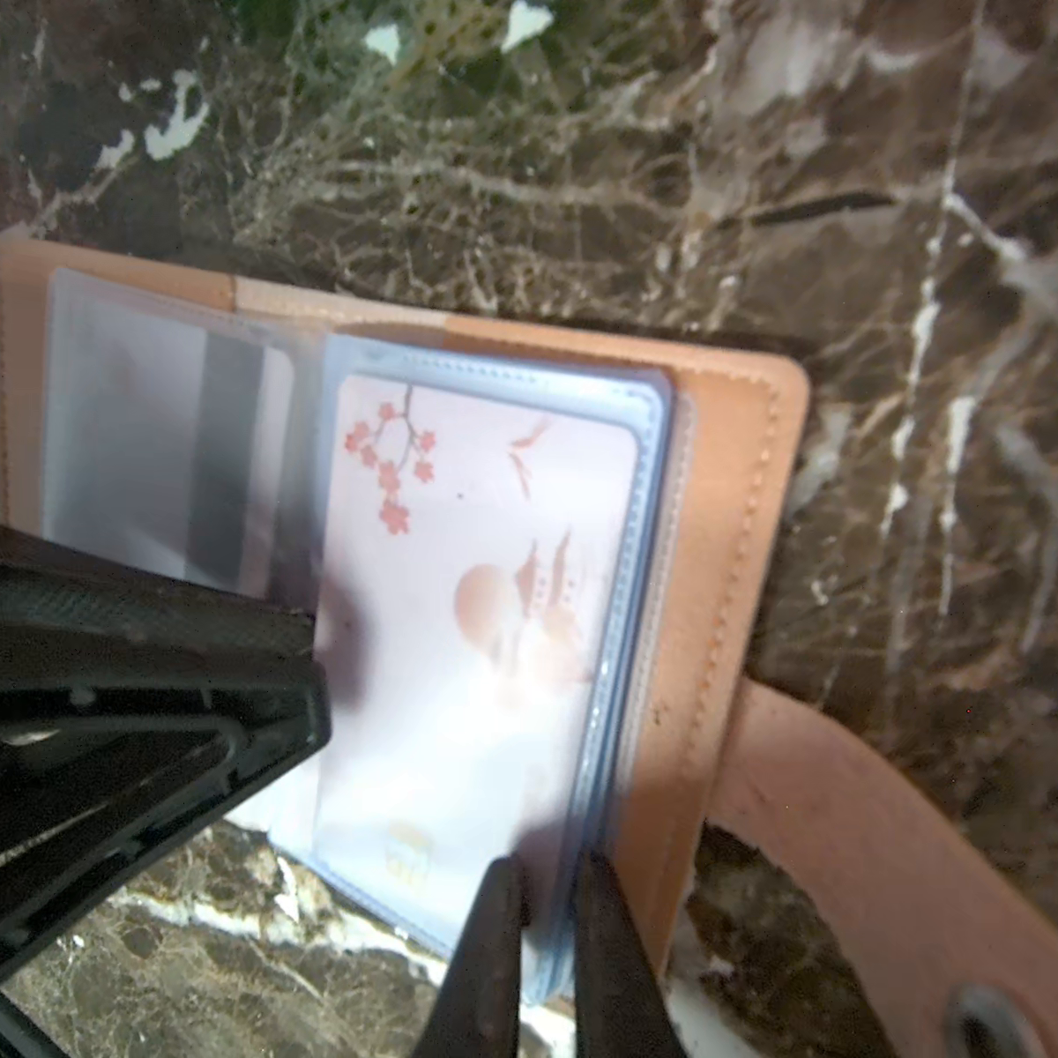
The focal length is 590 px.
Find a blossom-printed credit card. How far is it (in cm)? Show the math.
Position in the image: (481, 494)
Endpoints: (396, 916), (494, 398)
Size in pixels = √((494 - 396)² + (916 - 398)²) = 527 px
Real size ≈ 8.5 cm
Distance from the camera = focal length · real size / size in pixels = 590 · 8.5 / 527 = 9.5 cm
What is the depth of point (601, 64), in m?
0.088
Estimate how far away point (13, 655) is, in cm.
7.3
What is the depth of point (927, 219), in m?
0.072
